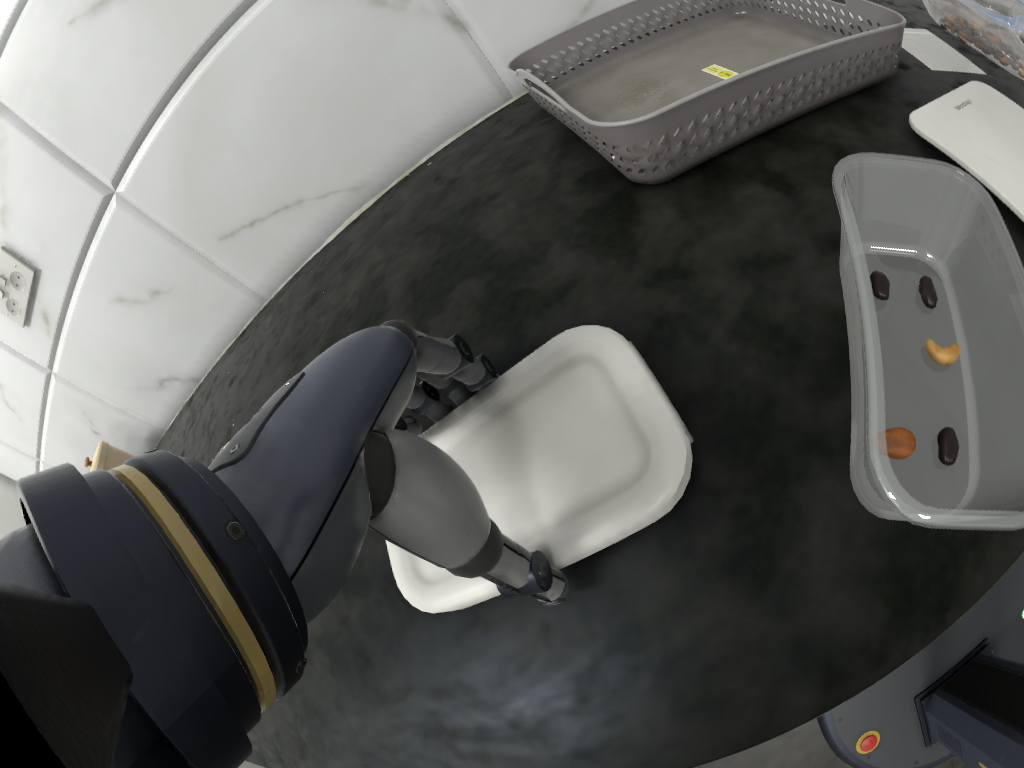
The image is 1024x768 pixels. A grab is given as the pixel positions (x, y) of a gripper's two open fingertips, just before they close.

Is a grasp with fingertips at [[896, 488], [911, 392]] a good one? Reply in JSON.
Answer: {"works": false, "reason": "misses"}

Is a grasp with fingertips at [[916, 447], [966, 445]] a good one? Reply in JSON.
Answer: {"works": true}

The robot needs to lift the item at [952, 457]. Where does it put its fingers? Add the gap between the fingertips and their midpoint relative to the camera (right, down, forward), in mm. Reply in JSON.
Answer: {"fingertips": [[916, 454], [968, 447]], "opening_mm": 32, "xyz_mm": [188, 29, 103]}

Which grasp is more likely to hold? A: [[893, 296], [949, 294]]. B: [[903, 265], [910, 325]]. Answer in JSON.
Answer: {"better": "A", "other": "slips"}

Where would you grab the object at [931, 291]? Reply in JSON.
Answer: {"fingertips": [[900, 299], [945, 296]]}

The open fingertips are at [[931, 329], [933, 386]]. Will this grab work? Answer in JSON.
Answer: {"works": true}

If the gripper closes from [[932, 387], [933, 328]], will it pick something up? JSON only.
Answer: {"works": true}

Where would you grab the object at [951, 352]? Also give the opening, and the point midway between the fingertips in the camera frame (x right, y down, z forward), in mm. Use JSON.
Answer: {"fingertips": [[934, 328], [934, 389]], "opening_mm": 33, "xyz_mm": [200, -12, 117]}

